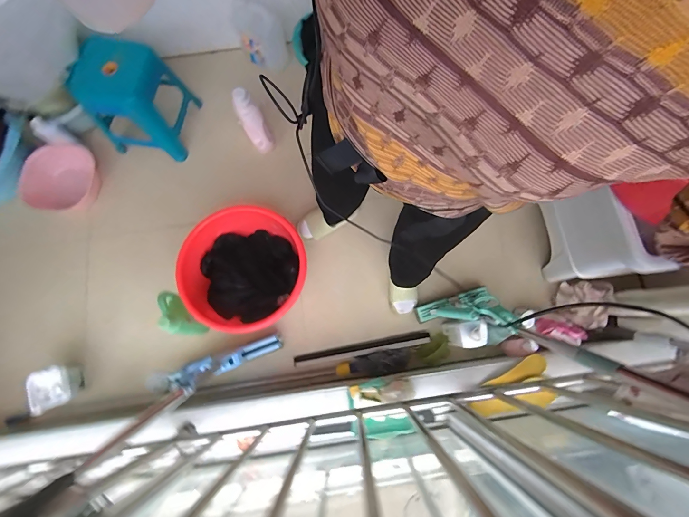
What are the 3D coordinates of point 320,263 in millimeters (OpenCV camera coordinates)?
(-87, 17, 1256)

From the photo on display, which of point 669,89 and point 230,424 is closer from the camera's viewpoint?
point 669,89

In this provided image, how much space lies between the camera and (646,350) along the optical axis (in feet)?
3.194

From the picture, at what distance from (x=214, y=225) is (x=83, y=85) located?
0.583 m

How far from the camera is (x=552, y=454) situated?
2.970ft

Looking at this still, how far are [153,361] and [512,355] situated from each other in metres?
1.218

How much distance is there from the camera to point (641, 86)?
0.168m

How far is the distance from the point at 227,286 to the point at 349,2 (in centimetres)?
99.1

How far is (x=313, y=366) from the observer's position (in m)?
1.161

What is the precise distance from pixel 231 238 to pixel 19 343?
94.2 cm

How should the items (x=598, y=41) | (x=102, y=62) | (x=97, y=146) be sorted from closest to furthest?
(x=598, y=41) < (x=102, y=62) < (x=97, y=146)

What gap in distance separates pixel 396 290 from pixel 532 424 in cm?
56.8

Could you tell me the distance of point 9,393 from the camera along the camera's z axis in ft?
4.035

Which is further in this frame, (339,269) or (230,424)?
(339,269)

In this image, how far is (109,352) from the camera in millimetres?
1177

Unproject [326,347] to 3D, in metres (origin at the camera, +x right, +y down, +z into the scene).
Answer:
(-0.062, 0.309, 1.186)

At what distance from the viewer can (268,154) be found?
1331mm

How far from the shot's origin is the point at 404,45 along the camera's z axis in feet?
0.688

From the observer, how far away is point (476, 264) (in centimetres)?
119.9

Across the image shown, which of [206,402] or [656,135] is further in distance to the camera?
[206,402]

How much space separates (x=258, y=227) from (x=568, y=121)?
1.078 m

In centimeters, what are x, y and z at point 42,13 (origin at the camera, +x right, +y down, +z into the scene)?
(-106.8, -86.5, 120.3)

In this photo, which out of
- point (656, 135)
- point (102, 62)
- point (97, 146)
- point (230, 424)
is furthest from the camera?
point (97, 146)
